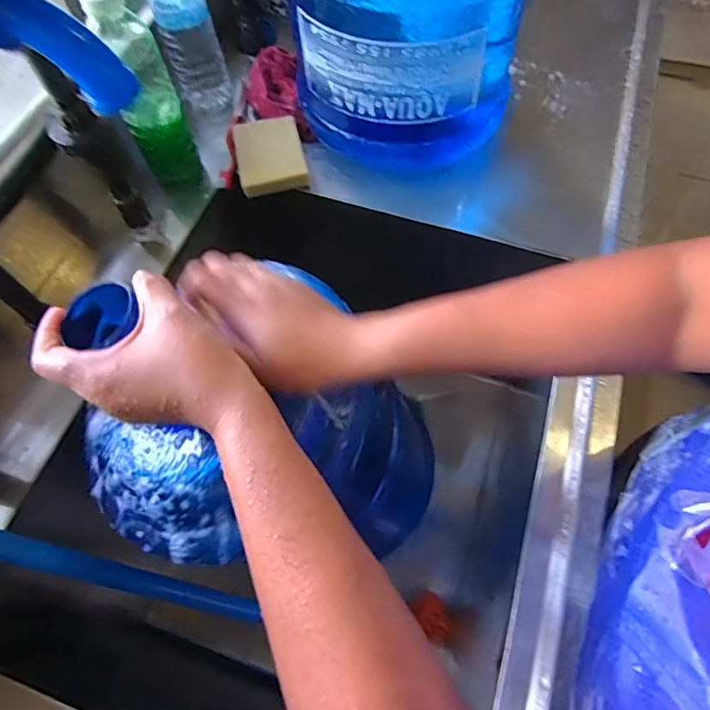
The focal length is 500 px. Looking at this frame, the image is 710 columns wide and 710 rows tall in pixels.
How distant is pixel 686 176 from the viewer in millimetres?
1635

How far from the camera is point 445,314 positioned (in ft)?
1.062

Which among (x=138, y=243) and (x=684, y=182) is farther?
(x=684, y=182)

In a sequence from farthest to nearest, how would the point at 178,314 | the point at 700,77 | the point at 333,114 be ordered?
the point at 700,77 > the point at 333,114 > the point at 178,314

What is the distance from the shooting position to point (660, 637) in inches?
6.40

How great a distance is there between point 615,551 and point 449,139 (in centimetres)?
48.3

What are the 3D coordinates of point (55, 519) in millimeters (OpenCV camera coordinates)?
(-306, 168, 538)

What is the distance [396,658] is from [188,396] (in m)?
0.174

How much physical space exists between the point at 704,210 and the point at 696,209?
28 millimetres

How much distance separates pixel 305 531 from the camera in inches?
10.60

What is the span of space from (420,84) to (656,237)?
4.894 ft

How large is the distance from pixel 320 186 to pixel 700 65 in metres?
2.002

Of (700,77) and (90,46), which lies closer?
(90,46)

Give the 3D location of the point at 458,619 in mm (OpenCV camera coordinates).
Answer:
(139, 351, 675)

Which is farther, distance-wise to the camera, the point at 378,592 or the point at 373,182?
the point at 373,182

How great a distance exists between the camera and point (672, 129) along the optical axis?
170.3 cm

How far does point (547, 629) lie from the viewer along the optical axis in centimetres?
38.7

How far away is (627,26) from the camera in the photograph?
2.274 feet

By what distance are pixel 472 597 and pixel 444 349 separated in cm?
51.2

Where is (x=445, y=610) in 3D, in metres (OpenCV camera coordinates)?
(0.121, 0.340, 0.678)

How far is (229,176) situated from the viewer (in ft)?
1.998

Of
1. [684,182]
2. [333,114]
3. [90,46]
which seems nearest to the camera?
[90,46]

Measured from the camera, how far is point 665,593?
0.165 metres
